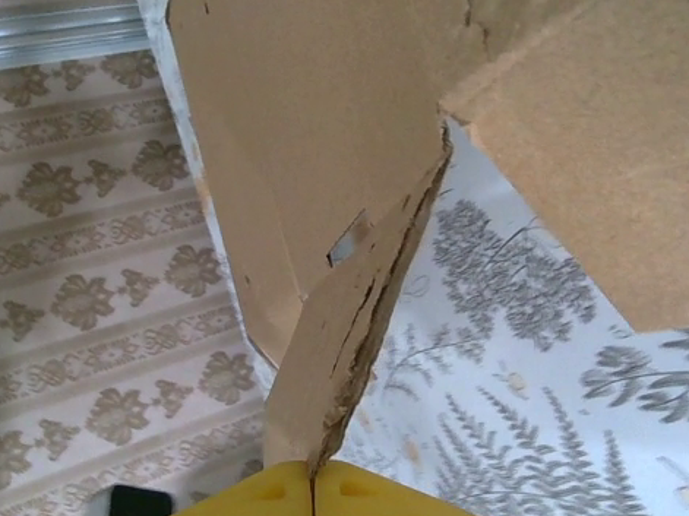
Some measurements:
Q: Estimate how far point x=27, y=440 lies from point x=108, y=279 in the physical scene. Answer in centimetres. Roughly is fine. Return JSON.
A: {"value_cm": 20}
Q: Point x=405, y=433 or point x=208, y=420, which one's closer? Return JSON.
A: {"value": "point x=405, y=433"}
Q: Depth estimate for point x=104, y=162, please. Answer in centimetres. Roughly is fine. Return JSON.
A: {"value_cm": 69}
Q: Please determine whether point x=490, y=285 is closer to the camera than point x=27, y=440. Return JSON.
A: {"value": true}
Q: please estimate depth for point x=205, y=456
Answer in centimetres. Roughly is fine. Return JSON.
A: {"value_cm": 68}
